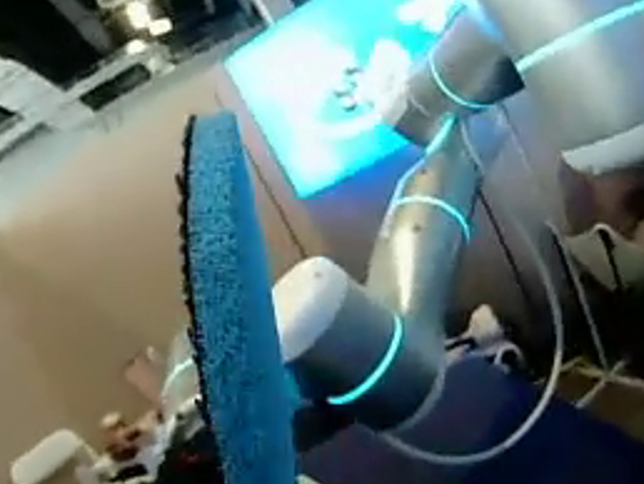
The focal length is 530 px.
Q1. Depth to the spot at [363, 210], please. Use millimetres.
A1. 2178 millimetres.

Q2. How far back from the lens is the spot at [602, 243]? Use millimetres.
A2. 1757 millimetres.

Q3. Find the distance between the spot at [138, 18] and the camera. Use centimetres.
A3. 614.4 centimetres.

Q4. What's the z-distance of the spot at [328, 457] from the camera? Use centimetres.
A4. 92.6 centimetres.

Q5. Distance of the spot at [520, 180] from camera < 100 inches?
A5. Yes.

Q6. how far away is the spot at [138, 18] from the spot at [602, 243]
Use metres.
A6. 6.255 metres.

